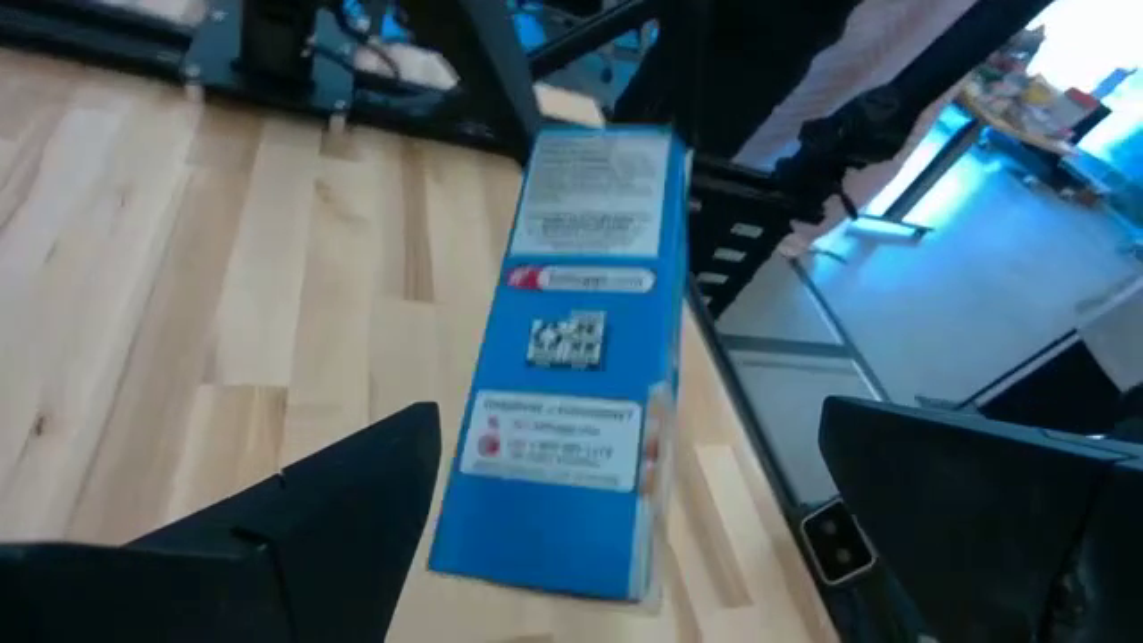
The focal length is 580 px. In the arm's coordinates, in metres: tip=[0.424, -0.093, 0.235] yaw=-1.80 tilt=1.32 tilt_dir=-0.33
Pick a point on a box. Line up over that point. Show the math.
Box: pixel (549, 524)
Going straight down, the gripper lands at: (611, 458)
Gap right in the image: about -0.008 m
Gap up in the image: about -0.009 m
Image right, in the arm's axes = (cos(yaw), sin(yaw)) = (cos(-1.80), sin(-1.80)) = (-0.227, -0.974)
Image up, in the arm's axes = (-sin(yaw), cos(yaw)) = (0.974, -0.227)
Move = gap right * image right + gap up * image up = -0.008 * (-0.227, -0.974) + (-0.009) * (0.974, -0.227) = (-0.007, 0.010) m
Target = tip + move = (0.424, -0.093) + (-0.007, 0.010) = (0.417, -0.083) m
Length of the move = sqrt((-0.007)^2 + 0.010^2) = 0.012 m
Already lined up (within 0.02 m)? 0.012 < 0.02, so yes
